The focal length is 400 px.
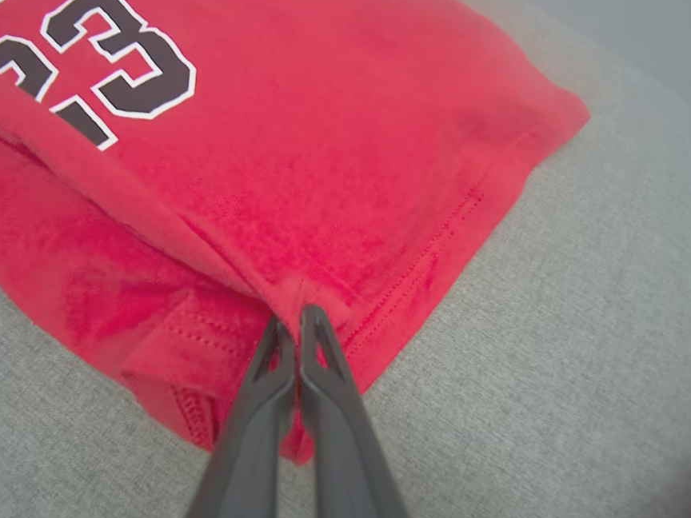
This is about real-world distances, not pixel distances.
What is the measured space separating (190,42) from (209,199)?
0.079 metres

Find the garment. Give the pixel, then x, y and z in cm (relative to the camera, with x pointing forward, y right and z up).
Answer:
(299, 125), at (16.5, -2.0, 5.6)

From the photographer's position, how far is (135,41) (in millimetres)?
162

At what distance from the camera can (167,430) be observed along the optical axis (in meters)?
0.128

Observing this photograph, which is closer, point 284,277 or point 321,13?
point 284,277

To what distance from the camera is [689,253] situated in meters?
0.218

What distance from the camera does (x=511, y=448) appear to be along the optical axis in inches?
6.13

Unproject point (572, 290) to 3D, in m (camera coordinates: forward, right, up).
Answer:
(0.188, 0.098, -0.014)

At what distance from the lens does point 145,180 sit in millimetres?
143

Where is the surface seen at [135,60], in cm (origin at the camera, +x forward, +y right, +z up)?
(15.9, -9.1, 8.7)

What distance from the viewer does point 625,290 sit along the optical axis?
0.645 ft

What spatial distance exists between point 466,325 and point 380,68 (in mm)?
118

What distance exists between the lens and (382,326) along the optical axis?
0.486 ft

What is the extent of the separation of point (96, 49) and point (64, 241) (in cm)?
9.4

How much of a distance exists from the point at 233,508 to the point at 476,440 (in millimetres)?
123

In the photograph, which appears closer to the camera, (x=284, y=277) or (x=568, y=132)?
(x=284, y=277)

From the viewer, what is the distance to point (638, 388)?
17.9cm

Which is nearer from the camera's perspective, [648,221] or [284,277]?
[284,277]
